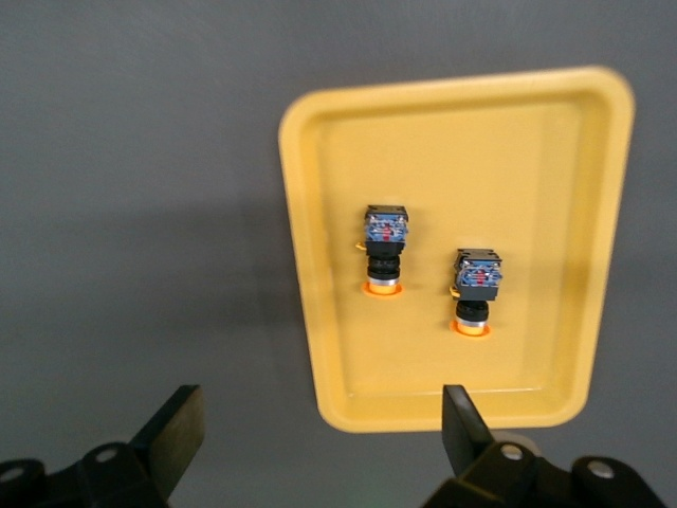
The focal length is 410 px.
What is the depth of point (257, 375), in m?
0.443
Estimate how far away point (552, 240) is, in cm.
36.5
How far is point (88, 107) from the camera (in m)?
0.347
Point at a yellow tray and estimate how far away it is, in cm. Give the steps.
Location: (550, 159)
Opposite edges: (297, 270), (612, 243)
Size in pixels = sqrt((612 - 297)^2 + (270 - 243)^2) = 316 px
Physical size ≈ 26.5 cm
Distance from the camera = focal length * physical size / size in pixels = 410 * 26.5 / 316 = 34.4 cm
